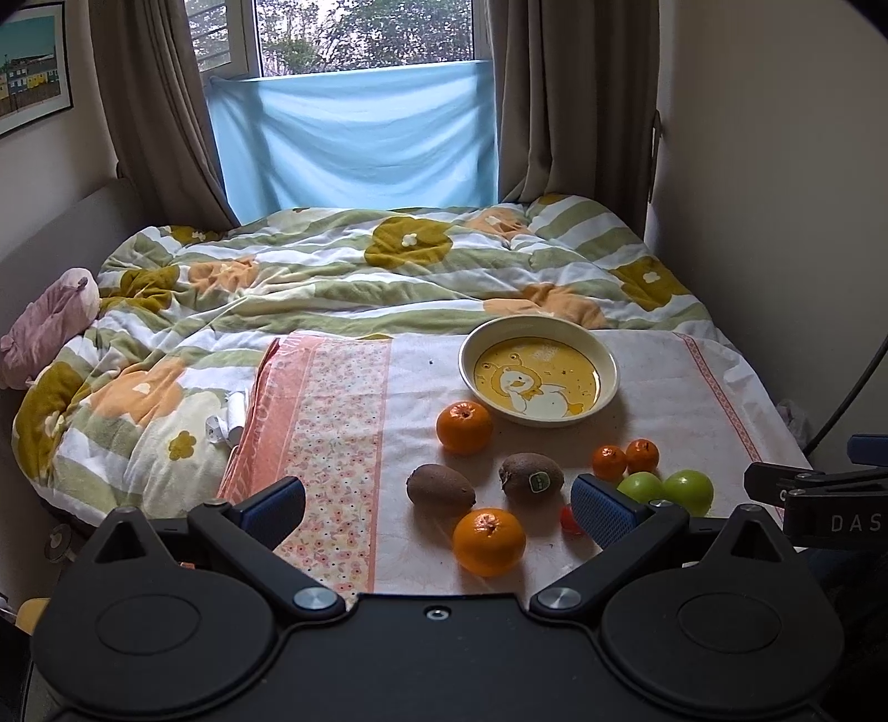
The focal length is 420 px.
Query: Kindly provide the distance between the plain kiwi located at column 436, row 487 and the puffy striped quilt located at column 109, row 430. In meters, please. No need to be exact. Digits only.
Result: 0.75
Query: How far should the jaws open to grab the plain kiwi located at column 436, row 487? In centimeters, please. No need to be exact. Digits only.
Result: 4
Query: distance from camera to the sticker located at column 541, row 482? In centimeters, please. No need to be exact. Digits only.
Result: 37
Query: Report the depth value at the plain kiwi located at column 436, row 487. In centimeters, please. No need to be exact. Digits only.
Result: 37
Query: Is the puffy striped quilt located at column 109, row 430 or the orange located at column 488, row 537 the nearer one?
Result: orange
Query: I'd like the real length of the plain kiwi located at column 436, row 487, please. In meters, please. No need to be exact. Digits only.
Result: 0.06
